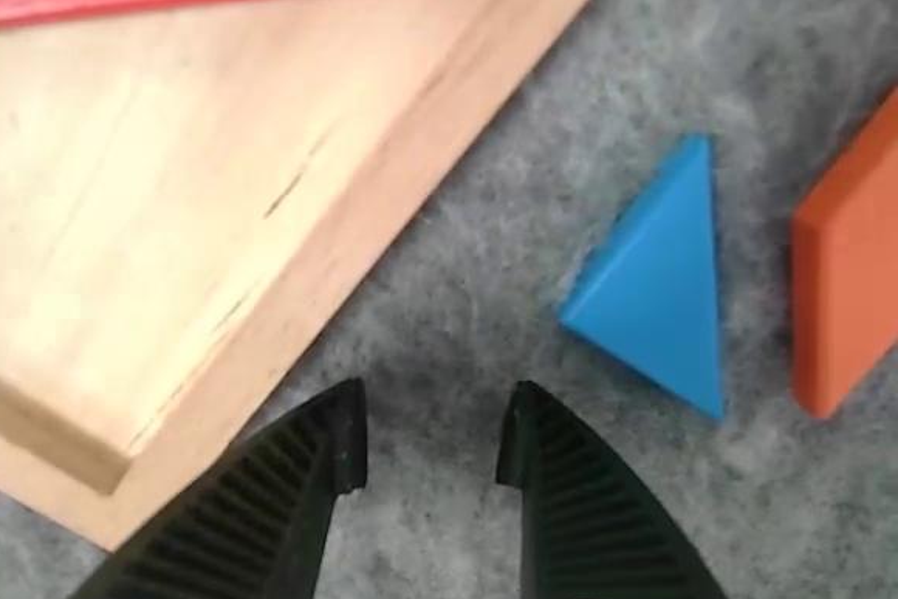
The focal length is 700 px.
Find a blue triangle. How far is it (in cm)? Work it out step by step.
Position in the image: (644, 301)
Endpoints: (576, 283), (715, 276)
Apparent size = sqrt((715 - 576)**2 + (283 - 276)**2) = 139 px
Physical size ~ 2.1 cm
Depth = focal length * physical size / apparent size = 700 * 2.1 / 139 = 10.6 cm
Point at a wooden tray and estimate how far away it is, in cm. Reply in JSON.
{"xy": [152, 197], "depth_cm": 10.6}
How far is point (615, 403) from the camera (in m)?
0.123
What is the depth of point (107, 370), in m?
0.115
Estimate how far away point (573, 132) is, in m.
0.107
